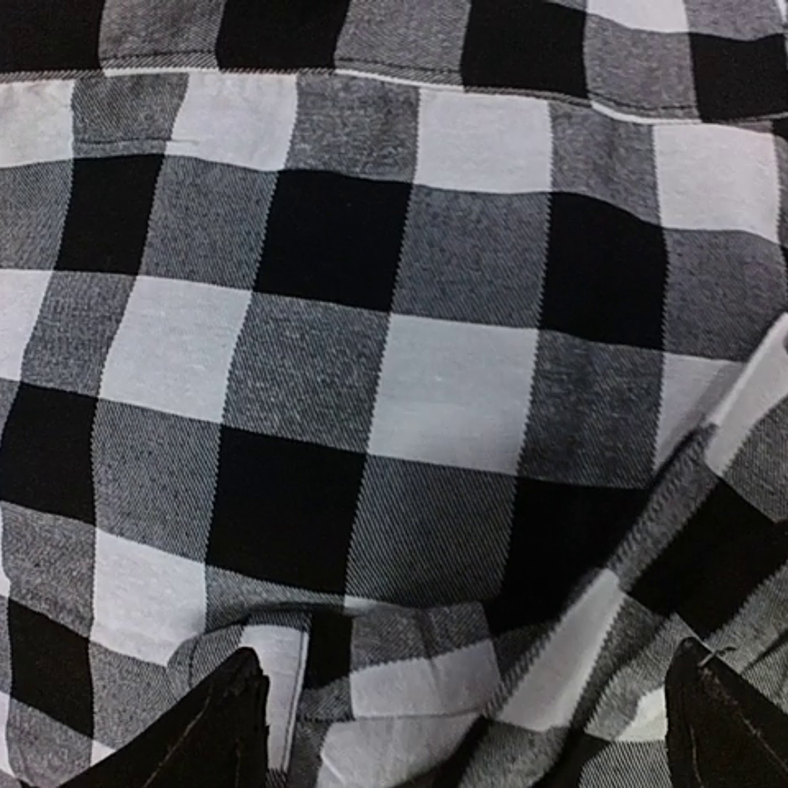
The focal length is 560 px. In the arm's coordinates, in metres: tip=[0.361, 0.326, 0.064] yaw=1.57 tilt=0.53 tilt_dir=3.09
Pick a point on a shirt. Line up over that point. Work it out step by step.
Shirt: at (447, 353)
Where the gripper would land: (461, 615)
Error right in the image ≈ -0.002 m
Error up in the image ≈ 0.068 m
Image right, in the arm's axes = (cos(yaw), sin(yaw)) = (cos(1.57), sin(1.57)) = (0.001, 1.000)
Image up, in the arm's axes = (-sin(yaw), cos(yaw)) = (-1.000, 0.001)
Move = error right × image right + error up × image up = -0.002 × (0.001, 1.000) + 0.068 × (-1.000, 0.001) = (-0.068, -0.002) m
New position = tip + move = (0.361, 0.326) + (-0.068, -0.002) = (0.293, 0.324) m
Length of the move = √((-0.068)² + (-0.002)²) = 0.068 m
Lined up to begin with (within 0.02 m)? 0.068 ≥ 0.02, so no
